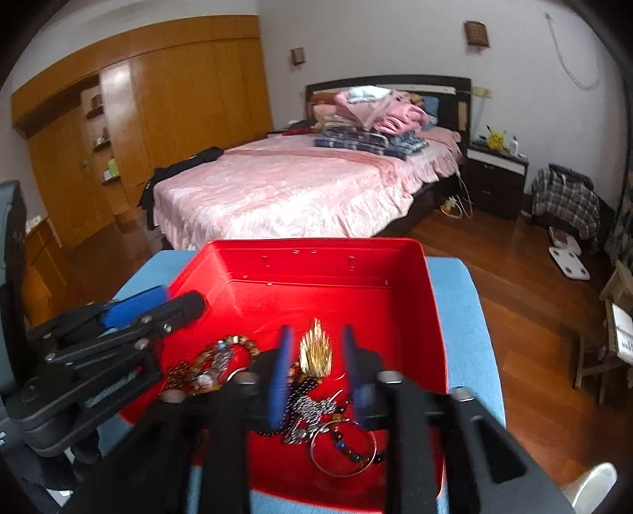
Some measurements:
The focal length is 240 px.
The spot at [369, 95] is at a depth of 38 inches.
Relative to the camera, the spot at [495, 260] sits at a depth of 41 inches.
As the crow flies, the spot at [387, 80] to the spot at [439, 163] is 47 inches.
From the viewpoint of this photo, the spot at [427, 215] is 58 inches away.
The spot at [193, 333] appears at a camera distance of 10 inches.
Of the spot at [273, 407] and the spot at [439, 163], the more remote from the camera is the spot at [439, 163].
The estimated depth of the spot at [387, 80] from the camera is 68 inches.
